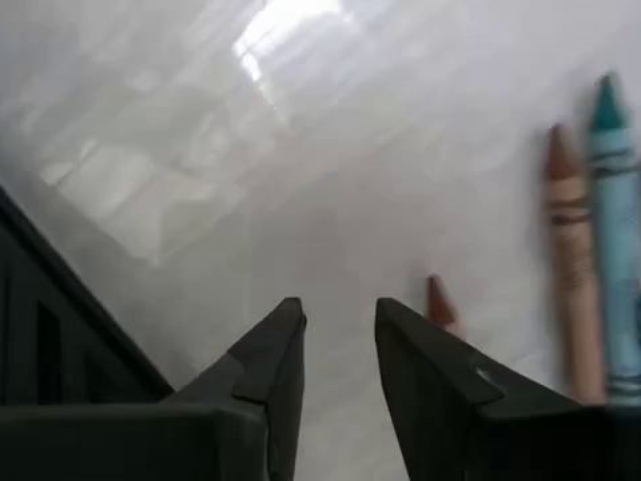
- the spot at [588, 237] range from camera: 11.1cm
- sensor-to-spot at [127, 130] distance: 10.4cm
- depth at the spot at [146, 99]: 10.2cm
